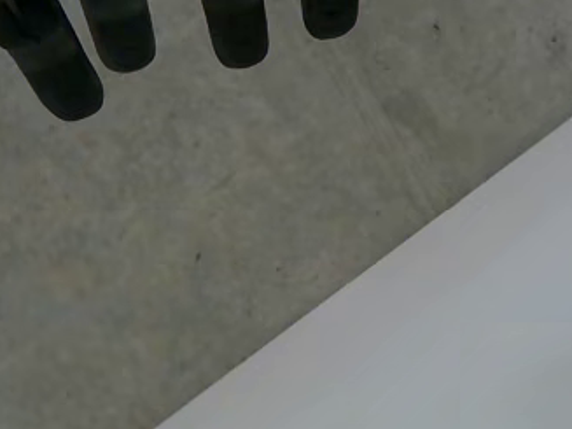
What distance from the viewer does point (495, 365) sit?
39.4cm

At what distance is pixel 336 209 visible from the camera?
0.642 metres

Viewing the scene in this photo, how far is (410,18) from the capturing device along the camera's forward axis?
65.9cm

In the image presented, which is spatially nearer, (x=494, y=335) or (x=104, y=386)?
(x=494, y=335)

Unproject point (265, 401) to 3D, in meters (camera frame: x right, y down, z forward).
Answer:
(-0.016, 0.144, 0.518)

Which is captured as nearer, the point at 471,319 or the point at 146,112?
the point at 471,319

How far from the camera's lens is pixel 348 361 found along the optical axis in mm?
503

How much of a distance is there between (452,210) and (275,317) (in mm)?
199

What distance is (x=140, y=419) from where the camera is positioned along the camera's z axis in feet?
1.947

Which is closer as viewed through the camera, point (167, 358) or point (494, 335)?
point (494, 335)

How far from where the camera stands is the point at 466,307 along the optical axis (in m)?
0.478

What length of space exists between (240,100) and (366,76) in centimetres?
12.1

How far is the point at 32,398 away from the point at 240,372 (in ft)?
0.564

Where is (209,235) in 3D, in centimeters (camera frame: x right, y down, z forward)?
(-6.6, 2.0, 61.0)

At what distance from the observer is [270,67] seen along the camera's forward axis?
62.4 centimetres

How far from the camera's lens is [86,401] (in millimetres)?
583

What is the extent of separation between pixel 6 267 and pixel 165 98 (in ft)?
0.615

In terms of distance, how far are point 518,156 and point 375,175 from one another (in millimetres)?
159

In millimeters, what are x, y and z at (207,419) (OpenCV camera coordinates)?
(-64, 165, 547)

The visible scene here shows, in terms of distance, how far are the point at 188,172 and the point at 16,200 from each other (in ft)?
0.449

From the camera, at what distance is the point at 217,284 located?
2.009ft
